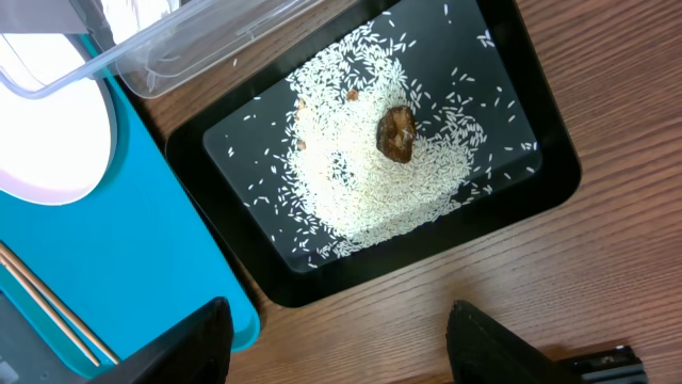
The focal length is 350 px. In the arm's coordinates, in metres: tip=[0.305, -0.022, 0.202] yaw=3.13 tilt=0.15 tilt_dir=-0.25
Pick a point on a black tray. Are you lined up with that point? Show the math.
Black tray: pixel (294, 284)
Where the gripper would land: (375, 139)
Offset right in the image ≈ -0.072 m
Offset up in the image ≈ -0.147 m
Image right, in the arm's axes = (cos(yaw), sin(yaw)) = (cos(3.13), sin(3.13)) = (-1.000, 0.012)
Image up, in the arm's axes = (-sin(yaw), cos(yaw)) = (-0.012, -1.000)
Move = offset right × image right + offset up × image up = -0.072 × (-1.000, 0.012) + (-0.147) × (-0.012, -1.000) = (0.074, 0.146) m
Goal = tip + move = (0.305, -0.022) + (0.074, 0.146) = (0.379, 0.124) m
Length of the move = √(0.074² + 0.146²) = 0.164 m
Lined up (within 0.02 m)? 0.164 ≥ 0.02, so no
